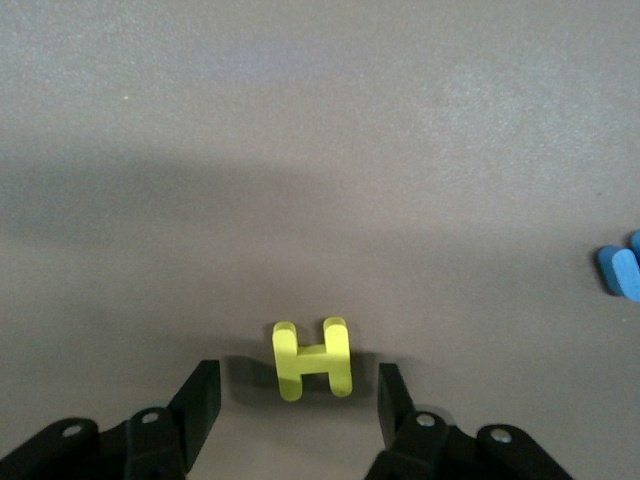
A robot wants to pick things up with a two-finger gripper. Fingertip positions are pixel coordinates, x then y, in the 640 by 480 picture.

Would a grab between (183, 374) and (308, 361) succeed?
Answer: No

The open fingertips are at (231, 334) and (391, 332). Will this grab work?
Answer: Yes

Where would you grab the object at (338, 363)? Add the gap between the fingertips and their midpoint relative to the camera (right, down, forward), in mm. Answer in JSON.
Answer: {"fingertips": [[251, 363], [377, 348]], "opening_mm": 52, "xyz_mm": [-4, 45, 156]}

